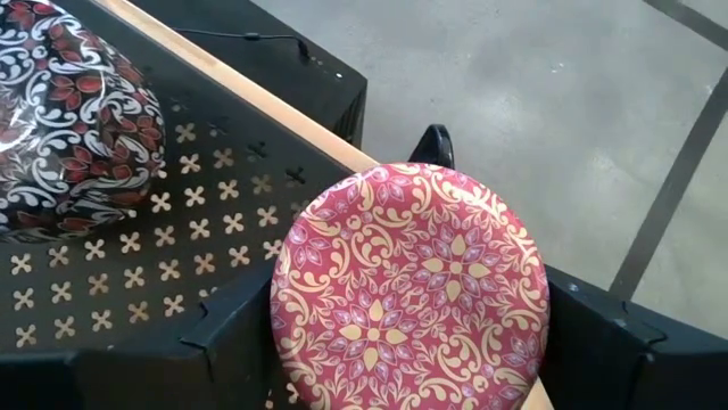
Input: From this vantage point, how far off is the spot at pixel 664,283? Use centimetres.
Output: 106.4cm
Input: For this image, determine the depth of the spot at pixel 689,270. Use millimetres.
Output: 1073mm
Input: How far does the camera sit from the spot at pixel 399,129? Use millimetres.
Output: 1109mm
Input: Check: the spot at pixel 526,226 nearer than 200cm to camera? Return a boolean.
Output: true
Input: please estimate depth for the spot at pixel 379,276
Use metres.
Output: 0.081m
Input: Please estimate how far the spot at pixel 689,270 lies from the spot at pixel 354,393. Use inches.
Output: 54.2in
